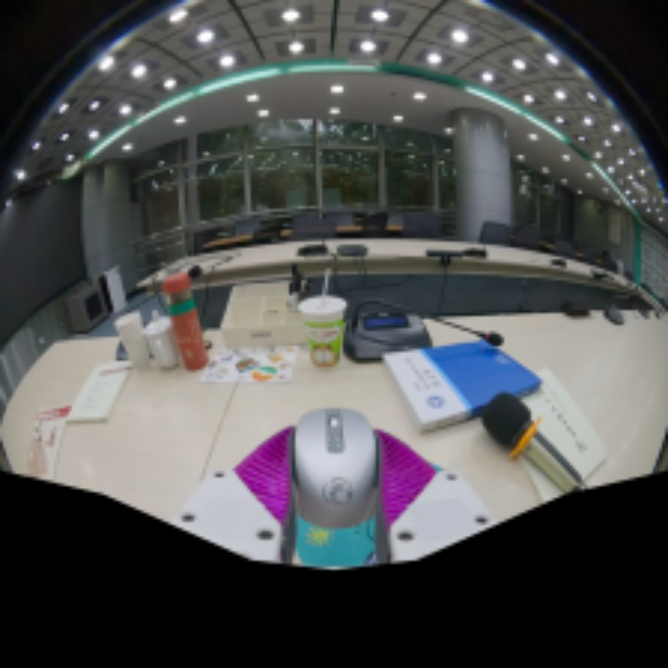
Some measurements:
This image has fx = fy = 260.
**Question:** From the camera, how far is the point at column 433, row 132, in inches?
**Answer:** 156.7 in

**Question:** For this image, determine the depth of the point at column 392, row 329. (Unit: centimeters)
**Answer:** 60.1 cm

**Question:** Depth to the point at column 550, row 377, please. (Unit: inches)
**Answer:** 16.6 in

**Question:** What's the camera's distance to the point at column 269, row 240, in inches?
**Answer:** 105.7 in

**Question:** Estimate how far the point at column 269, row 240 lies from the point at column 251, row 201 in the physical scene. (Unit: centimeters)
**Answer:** 260.4 cm

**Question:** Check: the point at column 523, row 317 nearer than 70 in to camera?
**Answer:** Yes

